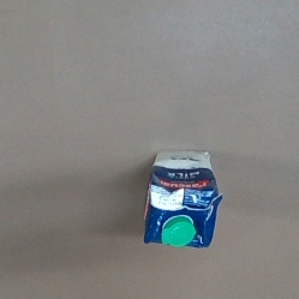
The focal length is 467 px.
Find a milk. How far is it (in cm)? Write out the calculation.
Pixel: (183, 204)
Edge pixels: (146, 193), (219, 202)
Apparent size = sqrt((219 - 146)^2 + (202 - 193)^2) = 74 px
Real size: about 7.4 cm
Distance = focal length * real size / apparent size = 467 * 7.4 / 74 = 46.7 cm
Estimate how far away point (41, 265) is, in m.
0.686
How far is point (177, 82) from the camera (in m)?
0.634
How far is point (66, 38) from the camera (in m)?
0.625
